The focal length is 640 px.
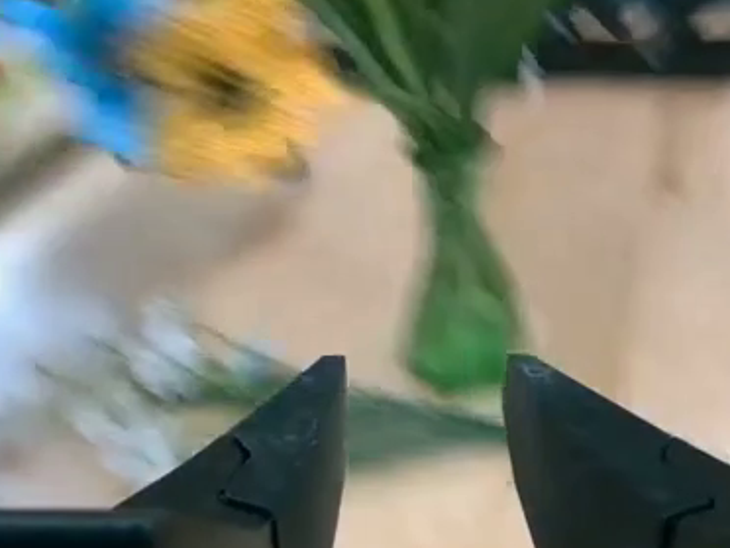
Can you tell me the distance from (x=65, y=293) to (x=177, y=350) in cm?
12.4

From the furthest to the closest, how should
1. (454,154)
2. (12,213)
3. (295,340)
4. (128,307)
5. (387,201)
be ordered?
(12,213), (387,201), (128,307), (295,340), (454,154)

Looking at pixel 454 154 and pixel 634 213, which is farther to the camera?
pixel 634 213

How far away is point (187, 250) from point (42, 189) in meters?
0.216

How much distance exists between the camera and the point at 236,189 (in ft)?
1.750

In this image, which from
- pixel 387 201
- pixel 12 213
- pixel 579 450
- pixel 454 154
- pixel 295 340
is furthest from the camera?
pixel 12 213

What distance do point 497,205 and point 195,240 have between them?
8.91 inches

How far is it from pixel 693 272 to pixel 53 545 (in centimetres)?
39.9

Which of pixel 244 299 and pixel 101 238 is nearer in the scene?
pixel 244 299

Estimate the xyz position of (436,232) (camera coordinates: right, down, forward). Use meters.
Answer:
(0.032, -0.018, 0.286)

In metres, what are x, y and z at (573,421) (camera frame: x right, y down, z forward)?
(0.026, 0.018, 0.079)

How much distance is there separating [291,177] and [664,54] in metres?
0.346

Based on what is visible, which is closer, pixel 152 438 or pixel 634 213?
pixel 152 438

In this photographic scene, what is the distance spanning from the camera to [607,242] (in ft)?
1.337

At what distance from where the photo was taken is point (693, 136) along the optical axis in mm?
494

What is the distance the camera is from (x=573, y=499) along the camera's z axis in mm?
79

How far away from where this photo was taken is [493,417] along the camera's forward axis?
313 millimetres

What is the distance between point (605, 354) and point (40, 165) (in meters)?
0.555

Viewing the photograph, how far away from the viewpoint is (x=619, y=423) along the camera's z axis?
78 mm

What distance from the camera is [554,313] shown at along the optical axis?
36.5 cm

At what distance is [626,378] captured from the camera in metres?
0.321

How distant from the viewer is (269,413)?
8.1 centimetres

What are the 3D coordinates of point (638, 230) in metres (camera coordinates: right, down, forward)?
(0.176, -0.028, 0.412)
